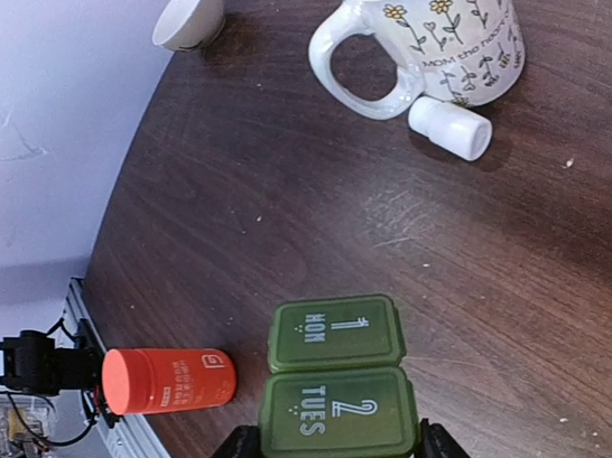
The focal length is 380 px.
Input: The cream mug at x=447, y=27 — depth?
A: 26.9 cm
B: 44.5 cm
C: 16.3 cm
D: 73.6 cm
Output: C: 16.3 cm
Input: length the green pill box at x=355, y=332 please
A: 8.3 cm
B: 4.1 cm
Output: B: 4.1 cm
Input: Which one is less deep in the scene, the smooth orange bottle or the green pill box at x=355, y=332?
A: the green pill box
B: the smooth orange bottle
Output: A: the green pill box
